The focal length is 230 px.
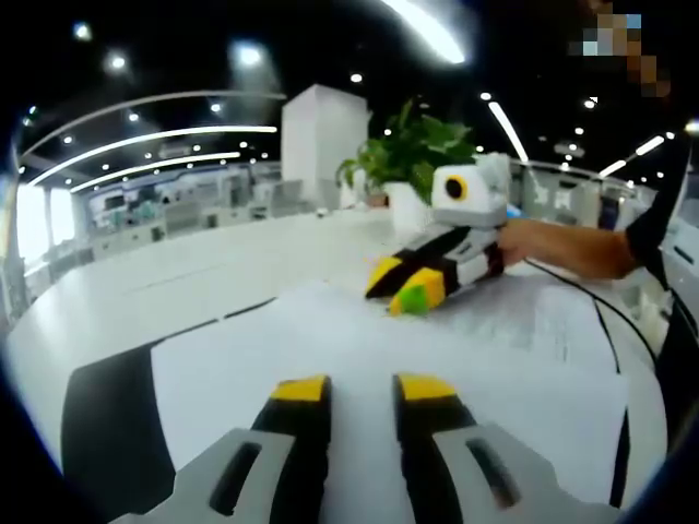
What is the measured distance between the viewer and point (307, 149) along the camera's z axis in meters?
2.938

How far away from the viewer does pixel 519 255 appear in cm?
24.3

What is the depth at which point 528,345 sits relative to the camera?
0.463 ft

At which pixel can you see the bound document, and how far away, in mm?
(360, 360), 145 mm

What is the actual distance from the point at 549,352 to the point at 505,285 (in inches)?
5.39

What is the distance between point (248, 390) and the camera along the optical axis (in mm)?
115

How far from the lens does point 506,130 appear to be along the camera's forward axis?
3310 mm

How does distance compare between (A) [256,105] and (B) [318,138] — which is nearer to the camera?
(B) [318,138]

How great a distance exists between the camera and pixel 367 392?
4.67 inches

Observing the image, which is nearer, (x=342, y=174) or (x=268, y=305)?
(x=268, y=305)

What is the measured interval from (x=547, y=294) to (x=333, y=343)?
10.27 inches

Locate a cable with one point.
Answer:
(618, 311)

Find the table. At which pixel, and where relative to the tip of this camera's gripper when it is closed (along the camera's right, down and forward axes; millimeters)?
(165, 284), offset (-296, -28, 145)

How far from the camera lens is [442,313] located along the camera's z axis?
0.199 metres

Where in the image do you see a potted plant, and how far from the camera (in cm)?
(410, 154), 50.9 cm

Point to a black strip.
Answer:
(103,427)

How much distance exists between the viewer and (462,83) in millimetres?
2428

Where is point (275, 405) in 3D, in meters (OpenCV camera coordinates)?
(-0.036, 0.059, 0.085)

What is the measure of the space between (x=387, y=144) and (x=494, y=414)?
0.596m

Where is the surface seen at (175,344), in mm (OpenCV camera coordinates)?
(-154, 63, 144)

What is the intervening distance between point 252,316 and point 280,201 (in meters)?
2.567

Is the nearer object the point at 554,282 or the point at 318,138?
the point at 554,282

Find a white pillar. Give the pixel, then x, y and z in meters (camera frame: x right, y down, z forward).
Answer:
[322,141], at (-0.499, -1.783, 2.871)
